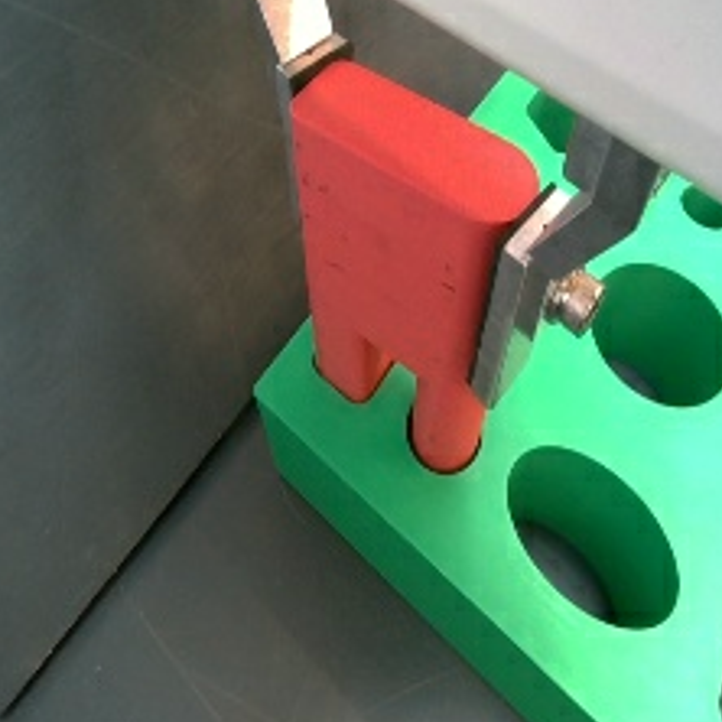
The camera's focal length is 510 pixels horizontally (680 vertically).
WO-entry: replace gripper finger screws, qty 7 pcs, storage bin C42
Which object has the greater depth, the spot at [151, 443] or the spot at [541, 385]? The spot at [151, 443]
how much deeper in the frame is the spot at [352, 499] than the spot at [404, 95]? 4.5 cm
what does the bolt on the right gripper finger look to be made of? shiny metal, probably steel
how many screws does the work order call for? The work order calls for 7 pcs.
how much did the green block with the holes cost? The photo doesn't show a price, so I can't tell what it cost.
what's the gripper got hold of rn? a red two-pronged peg
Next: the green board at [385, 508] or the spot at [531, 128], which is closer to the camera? The green board at [385, 508]
